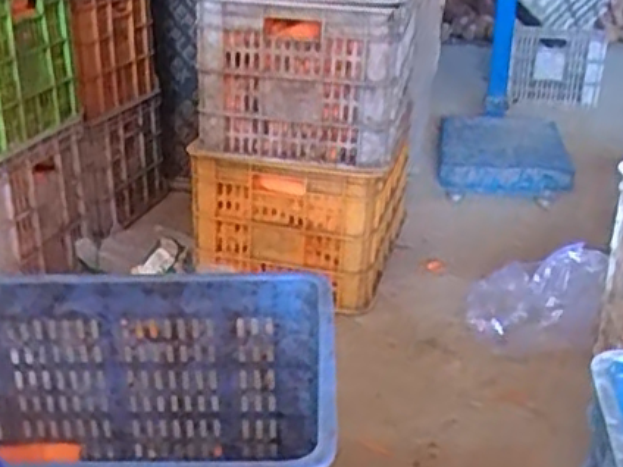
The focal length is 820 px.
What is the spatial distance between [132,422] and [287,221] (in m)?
0.53

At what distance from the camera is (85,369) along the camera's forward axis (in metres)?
1.01

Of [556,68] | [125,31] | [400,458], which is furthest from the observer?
[556,68]

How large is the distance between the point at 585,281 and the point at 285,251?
51.5 cm

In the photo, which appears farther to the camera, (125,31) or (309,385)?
(125,31)

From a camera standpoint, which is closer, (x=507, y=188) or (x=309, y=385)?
(x=309, y=385)

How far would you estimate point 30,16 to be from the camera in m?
1.42

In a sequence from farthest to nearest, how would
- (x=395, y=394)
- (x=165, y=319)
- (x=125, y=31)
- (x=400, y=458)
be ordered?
(x=125, y=31) → (x=395, y=394) → (x=400, y=458) → (x=165, y=319)

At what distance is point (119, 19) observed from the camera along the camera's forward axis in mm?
1775

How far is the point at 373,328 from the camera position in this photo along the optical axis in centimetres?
150.2

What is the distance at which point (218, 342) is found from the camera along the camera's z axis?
993 millimetres

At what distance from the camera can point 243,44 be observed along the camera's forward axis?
54.07 inches

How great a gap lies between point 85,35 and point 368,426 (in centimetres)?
95.1

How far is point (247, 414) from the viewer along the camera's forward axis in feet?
3.39

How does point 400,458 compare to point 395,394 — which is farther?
point 395,394

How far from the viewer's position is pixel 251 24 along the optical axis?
1.37 meters

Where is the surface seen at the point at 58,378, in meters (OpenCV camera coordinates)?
(-0.312, 0.178, 1.011)

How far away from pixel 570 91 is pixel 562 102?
4.4 centimetres

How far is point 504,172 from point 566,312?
61.2 cm

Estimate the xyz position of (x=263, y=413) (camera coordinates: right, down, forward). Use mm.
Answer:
(-60, 225, 1033)

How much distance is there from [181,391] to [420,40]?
141.8cm

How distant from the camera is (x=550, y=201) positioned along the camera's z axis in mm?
1974

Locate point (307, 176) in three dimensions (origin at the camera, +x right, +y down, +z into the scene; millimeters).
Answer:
(-6, -96, 1400)
